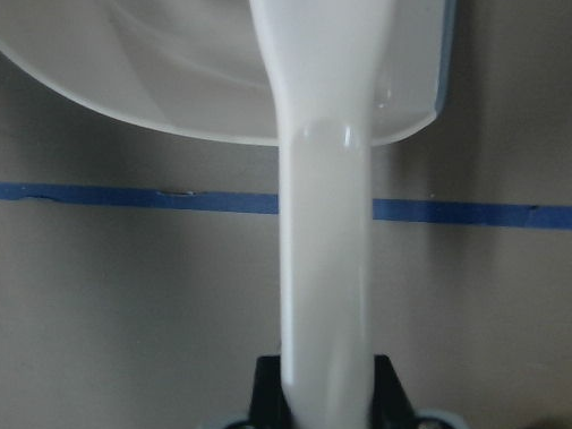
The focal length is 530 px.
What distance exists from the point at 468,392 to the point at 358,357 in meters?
0.143

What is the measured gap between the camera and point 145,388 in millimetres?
299

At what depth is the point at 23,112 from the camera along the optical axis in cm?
24.4

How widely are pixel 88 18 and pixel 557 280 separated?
21.8 centimetres

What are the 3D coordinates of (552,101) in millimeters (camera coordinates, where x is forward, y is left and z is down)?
(189, -96, -41)

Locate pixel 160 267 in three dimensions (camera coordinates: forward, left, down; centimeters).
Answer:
(26.2, 6.2, 2.6)

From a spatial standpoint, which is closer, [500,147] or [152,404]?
[500,147]

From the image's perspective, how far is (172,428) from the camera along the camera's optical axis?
30.6 centimetres

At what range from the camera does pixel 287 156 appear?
0.420 ft

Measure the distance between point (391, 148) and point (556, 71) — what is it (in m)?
0.064

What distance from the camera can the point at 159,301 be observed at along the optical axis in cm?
27.0

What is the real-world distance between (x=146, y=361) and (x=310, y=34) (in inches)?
8.82

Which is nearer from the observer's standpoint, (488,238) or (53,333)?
(488,238)

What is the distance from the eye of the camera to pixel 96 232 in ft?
0.860

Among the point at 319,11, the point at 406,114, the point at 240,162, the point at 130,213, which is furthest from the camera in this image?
the point at 130,213

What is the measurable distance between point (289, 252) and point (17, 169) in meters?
0.188

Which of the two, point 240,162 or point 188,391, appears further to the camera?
point 188,391

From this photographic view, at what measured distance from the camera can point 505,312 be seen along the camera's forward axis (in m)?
0.227

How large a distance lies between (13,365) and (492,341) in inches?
10.67

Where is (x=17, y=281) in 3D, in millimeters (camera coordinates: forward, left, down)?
(289, 147, 37)

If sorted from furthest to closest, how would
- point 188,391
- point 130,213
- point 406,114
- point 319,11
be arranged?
point 188,391 → point 130,213 → point 406,114 → point 319,11

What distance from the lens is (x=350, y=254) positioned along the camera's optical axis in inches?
5.06

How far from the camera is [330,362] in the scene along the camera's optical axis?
13.0cm
